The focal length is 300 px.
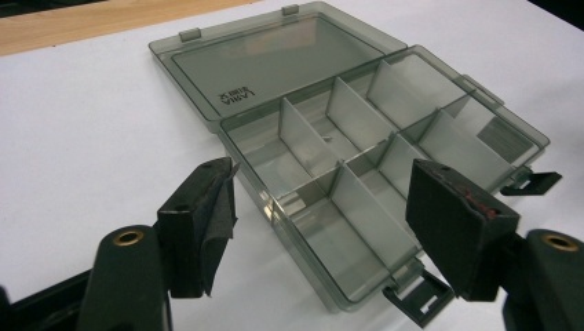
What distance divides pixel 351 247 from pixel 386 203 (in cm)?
4.5

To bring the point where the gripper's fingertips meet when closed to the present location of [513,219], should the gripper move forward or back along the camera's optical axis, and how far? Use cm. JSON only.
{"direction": "back", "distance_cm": 5.7}

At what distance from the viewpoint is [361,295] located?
0.138 meters

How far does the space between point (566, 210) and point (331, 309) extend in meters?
0.208

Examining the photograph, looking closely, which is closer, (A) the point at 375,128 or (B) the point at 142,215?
(B) the point at 142,215

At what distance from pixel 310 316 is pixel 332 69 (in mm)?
219

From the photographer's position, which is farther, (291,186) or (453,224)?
(291,186)

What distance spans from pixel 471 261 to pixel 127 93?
26.3 cm

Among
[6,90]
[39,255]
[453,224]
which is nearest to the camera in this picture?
[453,224]

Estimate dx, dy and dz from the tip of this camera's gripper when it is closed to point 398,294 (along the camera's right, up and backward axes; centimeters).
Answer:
(4.6, -5.9, -4.1)

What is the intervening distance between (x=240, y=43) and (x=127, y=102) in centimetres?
12.1

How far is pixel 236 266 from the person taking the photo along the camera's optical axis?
0.178 metres

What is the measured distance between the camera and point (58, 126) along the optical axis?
0.218 meters

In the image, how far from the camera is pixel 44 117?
0.722 feet

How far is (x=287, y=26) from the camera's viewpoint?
1.058 ft

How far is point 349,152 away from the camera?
0.778 ft

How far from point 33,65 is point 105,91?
68 millimetres

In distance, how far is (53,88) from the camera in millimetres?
237

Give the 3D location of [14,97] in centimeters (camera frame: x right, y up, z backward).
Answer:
(-21.2, 5.2, -22.7)

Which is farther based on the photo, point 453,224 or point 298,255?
point 298,255

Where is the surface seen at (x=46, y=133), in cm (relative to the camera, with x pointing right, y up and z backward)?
(-17.7, 2.4, -21.3)

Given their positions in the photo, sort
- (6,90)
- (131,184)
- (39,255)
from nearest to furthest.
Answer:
(39,255), (131,184), (6,90)

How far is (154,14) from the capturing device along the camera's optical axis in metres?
0.342

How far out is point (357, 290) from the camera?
0.584 feet

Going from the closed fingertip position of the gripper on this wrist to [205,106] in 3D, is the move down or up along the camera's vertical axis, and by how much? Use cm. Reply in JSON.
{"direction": "up", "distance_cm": 5.2}

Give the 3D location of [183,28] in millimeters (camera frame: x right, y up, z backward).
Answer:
(-110, 140, -303)

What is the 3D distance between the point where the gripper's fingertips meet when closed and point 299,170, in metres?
0.109
